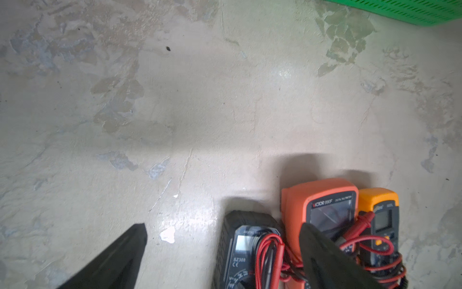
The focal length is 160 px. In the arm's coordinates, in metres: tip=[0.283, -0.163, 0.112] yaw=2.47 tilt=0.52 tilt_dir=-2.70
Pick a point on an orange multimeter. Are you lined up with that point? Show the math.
Orange multimeter: pixel (321, 203)
Spot straight below the gripper: (205, 187)
Offset right in the image ≈ 0.114 m
Offset up in the image ≈ -0.010 m
Image right, in the arm's axes = (cos(yaw), sin(yaw)) = (cos(2.47), sin(2.47)) = (-0.783, 0.622)
Image up, in the arm's axes = (-sin(yaw), cos(yaw)) = (-0.622, -0.783)
Move = offset right × image right + offset up × image up = 0.114 × (-0.783, 0.622) + (-0.010) × (-0.622, -0.783) = (-0.083, 0.079) m
Goal = tip + move = (0.283, -0.163) + (-0.083, 0.079) = (0.200, -0.084) m
Length of the move = √((-0.083)² + 0.079²) = 0.115 m
Lined up (within 0.02 m)? 0.115 ≥ 0.02, so no
